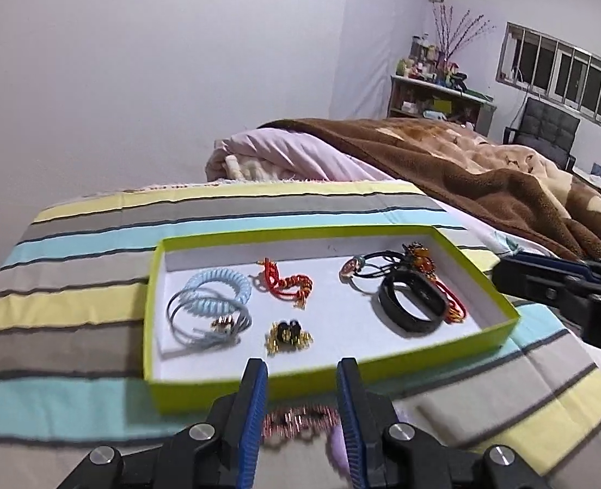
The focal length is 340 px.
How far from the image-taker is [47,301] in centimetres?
23.2

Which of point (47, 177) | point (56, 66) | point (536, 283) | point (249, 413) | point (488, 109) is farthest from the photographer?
point (488, 109)

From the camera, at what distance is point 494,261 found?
36.3 centimetres

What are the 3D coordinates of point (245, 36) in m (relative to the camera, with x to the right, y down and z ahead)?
(-0.246, -0.940, 1.280)

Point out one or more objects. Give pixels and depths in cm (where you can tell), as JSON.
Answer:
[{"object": "pale blue spiral hair tie", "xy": [222, 284]}, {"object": "brown blanket", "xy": [500, 173], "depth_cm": 67.1}, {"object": "pink quilt", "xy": [287, 156], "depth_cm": 69.0}, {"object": "cluttered shelf", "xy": [434, 91], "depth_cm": 226.3}, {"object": "pink beaded bracelet", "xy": [301, 422]}, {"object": "striped cloth", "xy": [53, 314], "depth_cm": 22.1}]

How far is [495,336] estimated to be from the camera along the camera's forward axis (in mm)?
226

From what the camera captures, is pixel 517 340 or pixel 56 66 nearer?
pixel 517 340

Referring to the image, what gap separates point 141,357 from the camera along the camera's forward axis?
0.204 m

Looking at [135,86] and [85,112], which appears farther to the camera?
[135,86]

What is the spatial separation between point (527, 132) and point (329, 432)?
2.621 metres

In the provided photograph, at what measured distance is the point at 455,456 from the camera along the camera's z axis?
0.208 feet

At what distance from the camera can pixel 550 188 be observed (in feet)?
2.205

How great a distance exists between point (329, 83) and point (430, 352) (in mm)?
1912

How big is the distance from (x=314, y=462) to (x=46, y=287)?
276 mm

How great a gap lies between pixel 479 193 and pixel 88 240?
29.26 inches

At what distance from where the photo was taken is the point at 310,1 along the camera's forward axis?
4.635ft

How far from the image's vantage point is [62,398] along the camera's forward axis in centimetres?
16.1

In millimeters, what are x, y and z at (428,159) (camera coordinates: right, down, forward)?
(301, -208, 740)
